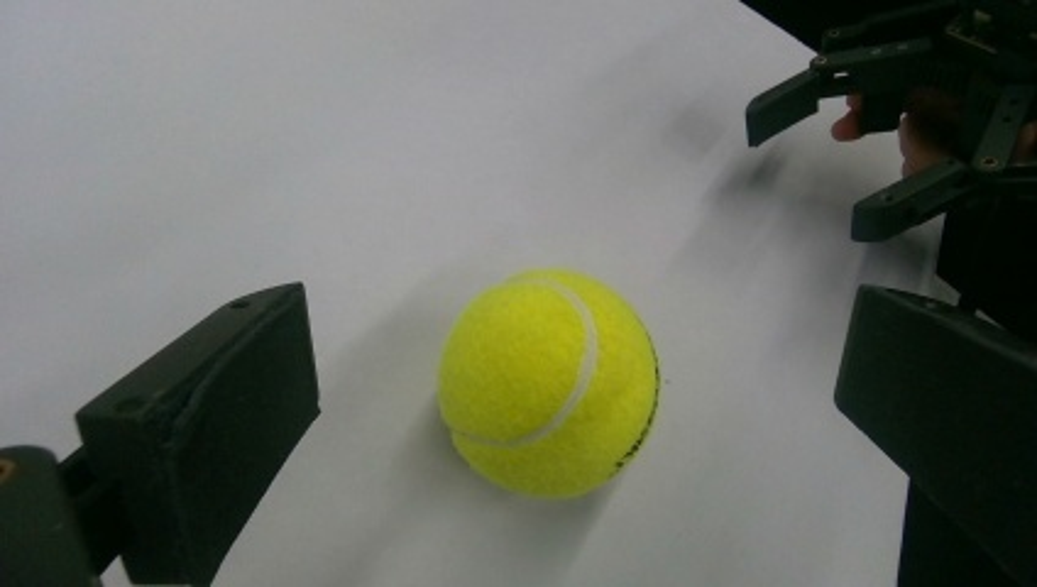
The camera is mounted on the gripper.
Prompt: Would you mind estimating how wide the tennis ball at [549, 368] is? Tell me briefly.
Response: 5.8 cm

